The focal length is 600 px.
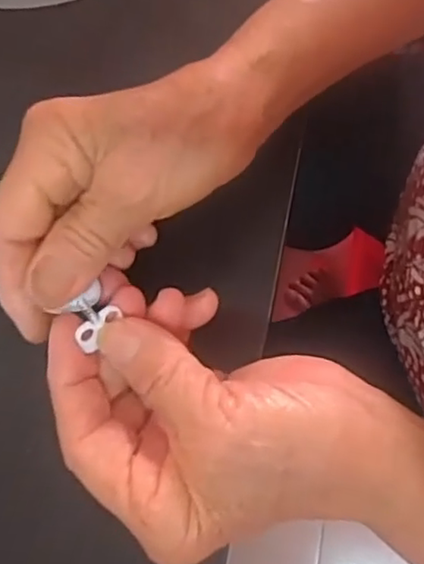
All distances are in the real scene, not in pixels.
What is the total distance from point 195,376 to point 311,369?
0.052 metres

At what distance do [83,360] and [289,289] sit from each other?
66.7cm

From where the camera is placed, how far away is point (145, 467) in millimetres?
220

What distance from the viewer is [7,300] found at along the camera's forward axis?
0.778ft

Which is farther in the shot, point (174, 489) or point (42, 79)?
point (42, 79)

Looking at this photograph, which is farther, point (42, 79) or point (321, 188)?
point (321, 188)

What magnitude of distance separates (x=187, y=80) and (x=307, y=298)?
2.203 ft

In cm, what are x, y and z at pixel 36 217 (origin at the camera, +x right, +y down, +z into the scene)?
(-6.3, -2.5, 22.6)

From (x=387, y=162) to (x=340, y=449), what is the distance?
445 millimetres

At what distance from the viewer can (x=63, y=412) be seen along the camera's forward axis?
0.230m

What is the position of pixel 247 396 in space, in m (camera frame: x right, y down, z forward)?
(0.013, 0.037, 0.217)

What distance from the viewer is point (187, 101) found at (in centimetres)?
21.3

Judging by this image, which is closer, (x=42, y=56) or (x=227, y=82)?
(x=227, y=82)

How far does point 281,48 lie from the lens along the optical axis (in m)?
0.219

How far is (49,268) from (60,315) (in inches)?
0.75

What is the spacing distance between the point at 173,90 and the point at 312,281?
676 millimetres

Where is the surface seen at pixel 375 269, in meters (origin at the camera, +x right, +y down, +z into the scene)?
(0.159, -0.014, 0.578)

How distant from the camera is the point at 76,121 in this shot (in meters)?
0.212

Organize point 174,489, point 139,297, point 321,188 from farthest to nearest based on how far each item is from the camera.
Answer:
point 321,188 > point 139,297 > point 174,489

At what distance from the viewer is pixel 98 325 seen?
234 millimetres

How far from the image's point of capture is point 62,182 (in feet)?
0.724

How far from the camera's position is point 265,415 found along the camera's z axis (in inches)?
8.36

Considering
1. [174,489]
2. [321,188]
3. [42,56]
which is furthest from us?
[321,188]
